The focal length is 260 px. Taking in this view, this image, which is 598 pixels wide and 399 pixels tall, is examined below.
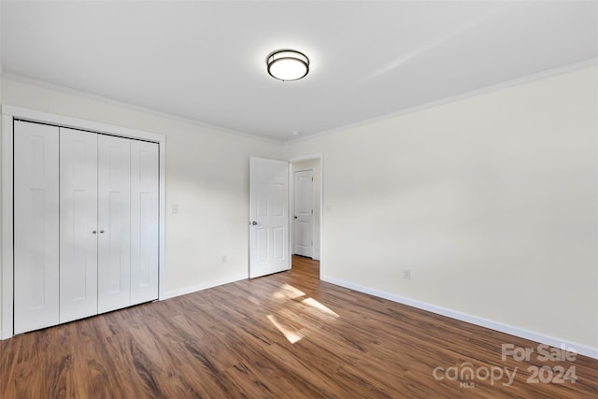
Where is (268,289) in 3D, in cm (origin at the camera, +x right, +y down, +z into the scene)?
(-44, 131, 377)

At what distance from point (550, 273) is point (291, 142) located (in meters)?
3.90

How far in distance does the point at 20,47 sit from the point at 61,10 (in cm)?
73

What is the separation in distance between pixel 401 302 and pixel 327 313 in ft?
3.35

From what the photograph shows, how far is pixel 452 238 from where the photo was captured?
9.39ft

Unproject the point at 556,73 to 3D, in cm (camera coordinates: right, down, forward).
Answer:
(225, -110, 226)

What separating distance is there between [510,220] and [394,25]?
2112 millimetres

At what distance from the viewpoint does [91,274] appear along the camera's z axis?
2816 mm

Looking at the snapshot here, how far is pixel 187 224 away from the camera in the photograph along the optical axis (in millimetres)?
3604

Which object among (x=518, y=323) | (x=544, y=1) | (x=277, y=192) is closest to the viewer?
(x=544, y=1)

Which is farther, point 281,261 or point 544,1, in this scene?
point 281,261

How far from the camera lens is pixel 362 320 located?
2.80m

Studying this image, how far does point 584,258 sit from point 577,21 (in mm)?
1819

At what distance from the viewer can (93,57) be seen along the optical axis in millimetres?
2074

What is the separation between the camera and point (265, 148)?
15.2 feet

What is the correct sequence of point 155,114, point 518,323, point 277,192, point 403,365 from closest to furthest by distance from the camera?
point 403,365, point 518,323, point 155,114, point 277,192

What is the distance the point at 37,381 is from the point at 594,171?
180 inches

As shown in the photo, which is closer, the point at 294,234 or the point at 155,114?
the point at 155,114

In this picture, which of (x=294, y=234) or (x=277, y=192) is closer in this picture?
(x=277, y=192)

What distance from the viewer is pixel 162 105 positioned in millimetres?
3076

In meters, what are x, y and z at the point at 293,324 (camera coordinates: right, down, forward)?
(-0.05, 1.30, 2.68)

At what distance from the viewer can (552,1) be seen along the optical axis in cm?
152

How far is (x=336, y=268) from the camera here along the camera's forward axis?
159 inches
